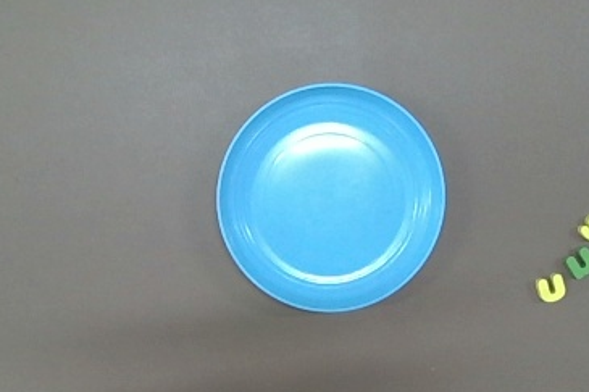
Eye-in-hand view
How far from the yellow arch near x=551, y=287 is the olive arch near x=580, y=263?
Close to 1.3 inches.
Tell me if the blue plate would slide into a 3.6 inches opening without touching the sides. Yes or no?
no
